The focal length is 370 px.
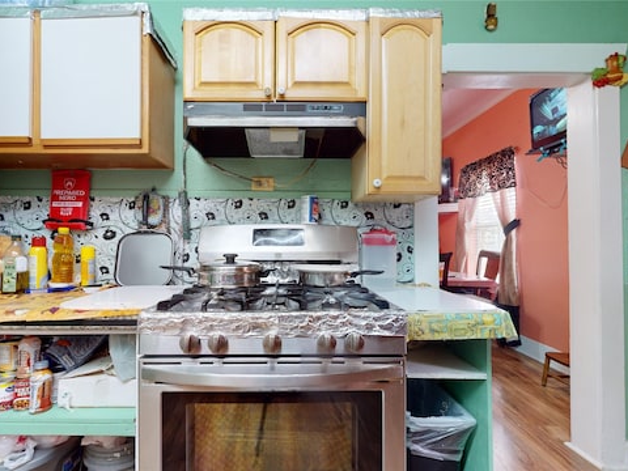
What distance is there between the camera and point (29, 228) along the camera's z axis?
1.73 meters

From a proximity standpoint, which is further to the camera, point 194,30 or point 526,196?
point 526,196

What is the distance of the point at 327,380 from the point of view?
41.0 inches

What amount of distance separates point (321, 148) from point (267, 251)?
55 cm

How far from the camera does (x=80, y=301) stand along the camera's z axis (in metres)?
1.26

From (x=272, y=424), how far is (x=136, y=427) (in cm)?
40

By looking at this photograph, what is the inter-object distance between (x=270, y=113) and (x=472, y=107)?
410 cm

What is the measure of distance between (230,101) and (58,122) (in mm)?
701

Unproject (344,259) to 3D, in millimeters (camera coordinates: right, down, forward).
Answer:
(136, 112, 1739)

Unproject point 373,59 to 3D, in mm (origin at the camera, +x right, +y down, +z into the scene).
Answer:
(236, -715, 1529)

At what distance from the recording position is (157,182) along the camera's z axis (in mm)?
1790

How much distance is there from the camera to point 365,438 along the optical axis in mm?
1097

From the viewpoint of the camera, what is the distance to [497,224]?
4.66 m

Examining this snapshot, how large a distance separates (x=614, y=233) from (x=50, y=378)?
2513mm

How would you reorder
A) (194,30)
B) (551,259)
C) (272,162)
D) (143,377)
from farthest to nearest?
(551,259) → (272,162) → (194,30) → (143,377)

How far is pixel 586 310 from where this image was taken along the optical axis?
6.51ft

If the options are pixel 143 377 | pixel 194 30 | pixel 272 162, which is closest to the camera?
pixel 143 377

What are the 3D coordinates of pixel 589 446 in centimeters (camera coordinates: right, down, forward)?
(138, 106, 198)

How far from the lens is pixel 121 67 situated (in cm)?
145

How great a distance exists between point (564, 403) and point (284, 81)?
282 cm

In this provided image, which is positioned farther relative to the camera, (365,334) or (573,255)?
(573,255)

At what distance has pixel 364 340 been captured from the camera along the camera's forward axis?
1.09 metres

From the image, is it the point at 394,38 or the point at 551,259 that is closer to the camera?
the point at 394,38
